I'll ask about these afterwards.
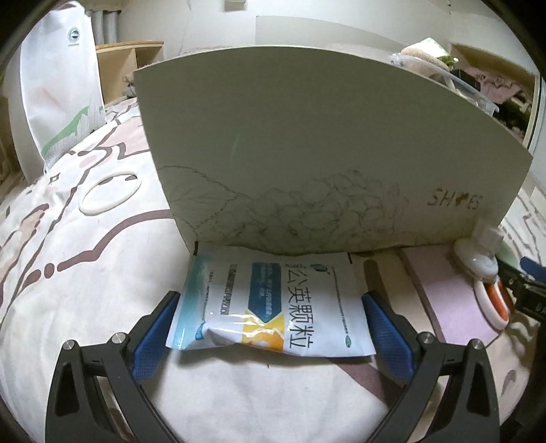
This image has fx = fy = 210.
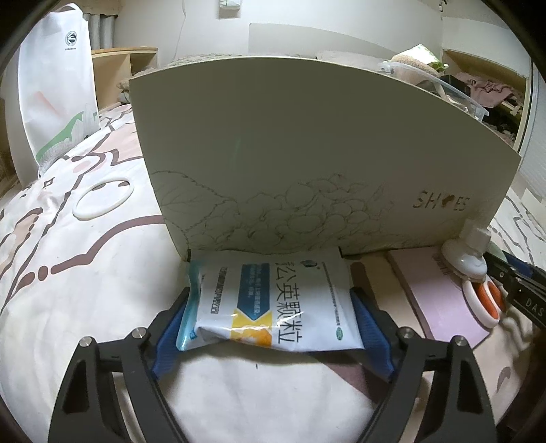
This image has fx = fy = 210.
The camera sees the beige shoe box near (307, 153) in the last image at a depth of 8.5 cm.
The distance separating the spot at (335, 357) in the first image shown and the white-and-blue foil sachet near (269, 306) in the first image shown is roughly 4.0 cm.
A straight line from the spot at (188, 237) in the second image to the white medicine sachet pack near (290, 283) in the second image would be 6.5 cm long.
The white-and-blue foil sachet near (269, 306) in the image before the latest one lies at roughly 9.3 cm from the camera.
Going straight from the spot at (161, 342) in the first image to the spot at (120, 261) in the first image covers 7.6 cm.
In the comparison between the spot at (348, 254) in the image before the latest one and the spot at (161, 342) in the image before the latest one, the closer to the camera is the spot at (161, 342) in the image before the latest one.
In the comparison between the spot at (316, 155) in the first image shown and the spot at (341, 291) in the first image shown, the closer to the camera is the spot at (316, 155) in the first image shown.
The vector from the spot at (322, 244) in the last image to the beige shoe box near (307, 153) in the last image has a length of 6.0 cm.
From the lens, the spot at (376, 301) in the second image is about 10.9 cm away.
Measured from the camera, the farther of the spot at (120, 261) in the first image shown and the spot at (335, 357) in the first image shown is the spot at (120, 261) in the first image shown.
